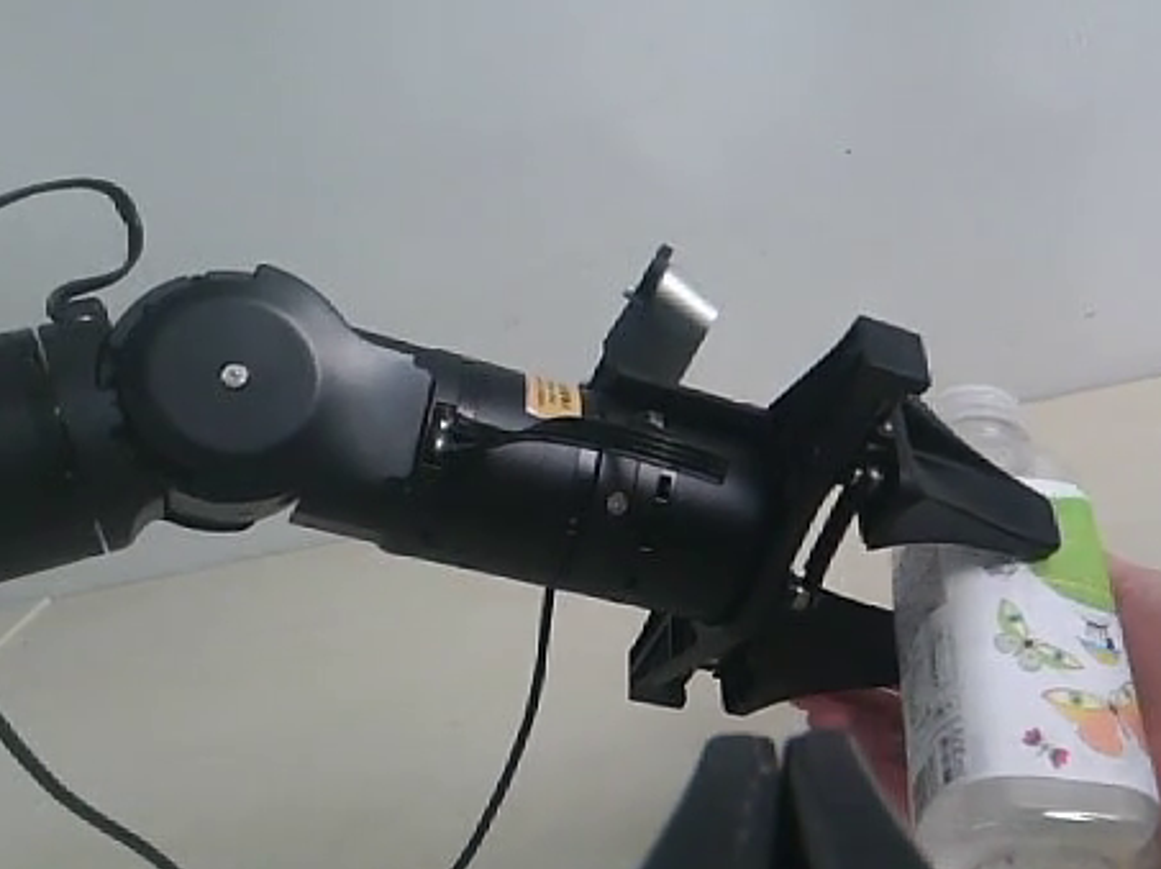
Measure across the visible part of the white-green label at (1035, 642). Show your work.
True size ≈ 6.0 cm
Endpoints: (899, 654), (1121, 635)
Size in pixels = √((1121 - 899)² + (654 - 635)²) = 223 px
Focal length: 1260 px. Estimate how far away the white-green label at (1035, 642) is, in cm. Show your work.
Distance from the camera = focal length × true size / size in pixels = 1260 × 6.0 / 223 = 33.9 cm
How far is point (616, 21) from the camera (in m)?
0.633
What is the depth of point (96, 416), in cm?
30.3
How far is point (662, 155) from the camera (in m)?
0.671
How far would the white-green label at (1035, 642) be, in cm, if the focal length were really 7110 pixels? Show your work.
Distance from the camera = focal length × true size / size in pixels = 7110 × 6.0 / 223 = 191.3 cm
